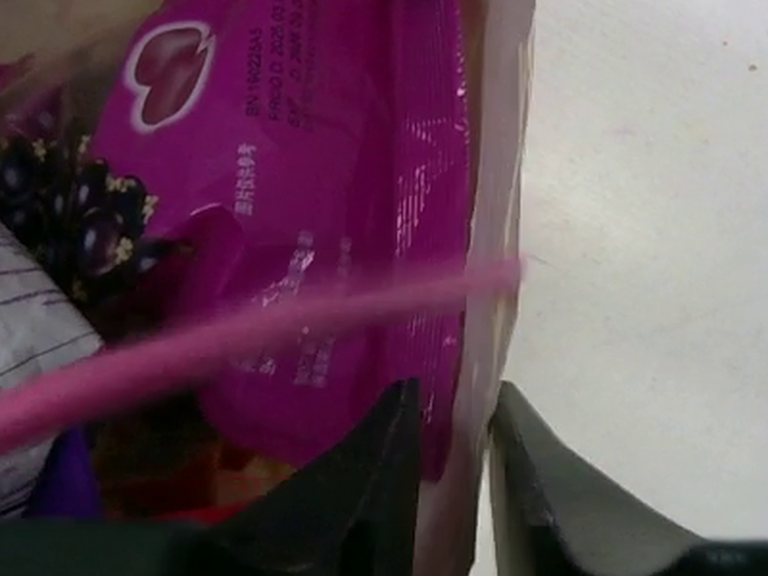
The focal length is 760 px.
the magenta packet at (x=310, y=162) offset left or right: left 3cm
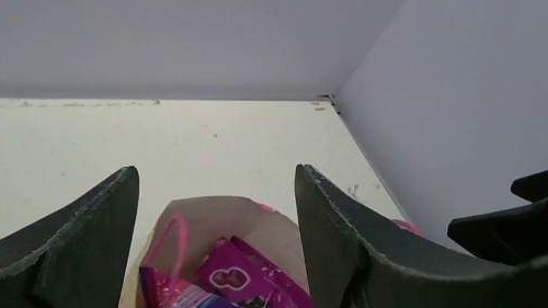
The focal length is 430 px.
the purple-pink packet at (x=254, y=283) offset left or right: right 2cm
